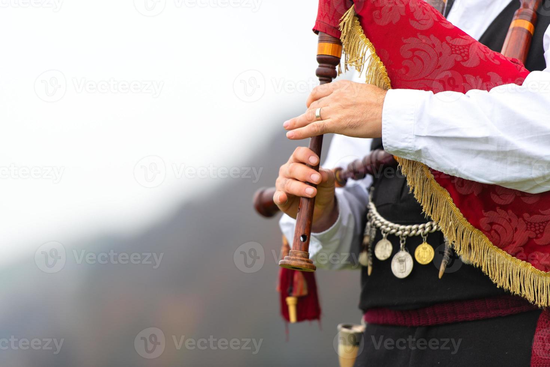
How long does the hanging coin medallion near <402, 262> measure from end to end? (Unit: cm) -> Roughly 6.5 cm
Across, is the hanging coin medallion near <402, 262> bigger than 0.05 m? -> No
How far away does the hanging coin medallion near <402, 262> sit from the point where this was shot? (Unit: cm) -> Roughly 120.9 cm
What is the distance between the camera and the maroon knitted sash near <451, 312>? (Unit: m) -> Roughly 1.141 m
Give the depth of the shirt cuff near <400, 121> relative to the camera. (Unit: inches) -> Roughly 40.1 in
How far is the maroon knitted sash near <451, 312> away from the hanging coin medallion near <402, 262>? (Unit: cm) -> Roughly 11.5 cm
